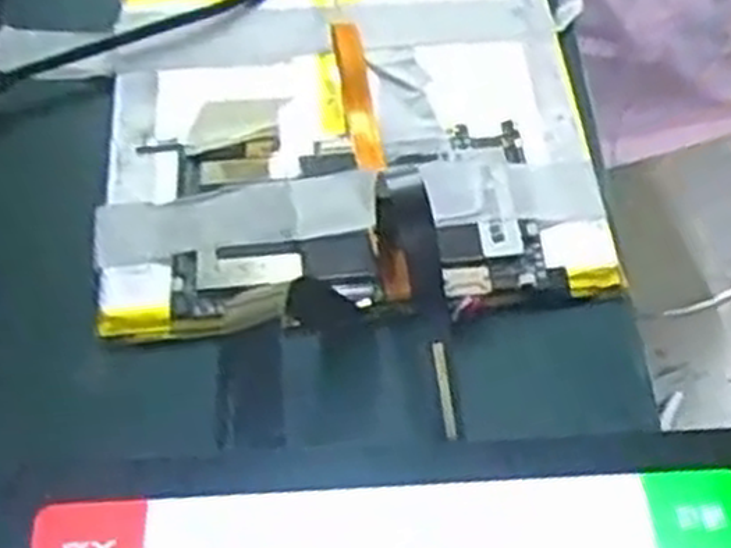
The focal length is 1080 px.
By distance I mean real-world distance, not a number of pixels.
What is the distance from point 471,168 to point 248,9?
9.2cm

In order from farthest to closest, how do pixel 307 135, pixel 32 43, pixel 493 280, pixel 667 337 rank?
1. pixel 667 337
2. pixel 32 43
3. pixel 307 135
4. pixel 493 280

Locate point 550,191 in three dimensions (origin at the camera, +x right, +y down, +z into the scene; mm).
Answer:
(49, -22, 282)

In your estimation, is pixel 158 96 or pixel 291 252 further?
pixel 158 96

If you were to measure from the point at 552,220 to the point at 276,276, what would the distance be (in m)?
0.07

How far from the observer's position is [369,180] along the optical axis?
0.930 feet

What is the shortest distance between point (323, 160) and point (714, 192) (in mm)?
968

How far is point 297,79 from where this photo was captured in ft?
1.02

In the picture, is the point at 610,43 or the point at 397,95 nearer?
the point at 397,95

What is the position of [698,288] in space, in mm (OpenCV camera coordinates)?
(381, 17, 1212)

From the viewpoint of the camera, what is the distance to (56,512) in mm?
207

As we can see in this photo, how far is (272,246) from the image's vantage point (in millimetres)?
274

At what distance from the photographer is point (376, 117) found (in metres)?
0.30

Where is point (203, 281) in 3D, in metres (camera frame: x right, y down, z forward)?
(-0.039, 0.002, 0.270)

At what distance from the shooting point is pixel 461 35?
1.056 ft

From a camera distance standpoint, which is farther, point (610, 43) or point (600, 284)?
point (610, 43)

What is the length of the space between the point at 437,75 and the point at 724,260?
3.189 ft

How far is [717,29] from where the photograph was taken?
2.376ft

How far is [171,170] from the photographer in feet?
0.97

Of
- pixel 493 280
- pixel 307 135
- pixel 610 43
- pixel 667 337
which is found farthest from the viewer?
pixel 667 337

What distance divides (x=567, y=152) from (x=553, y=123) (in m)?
0.01

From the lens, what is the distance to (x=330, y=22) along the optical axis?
32.0 centimetres

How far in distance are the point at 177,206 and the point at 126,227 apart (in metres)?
0.01
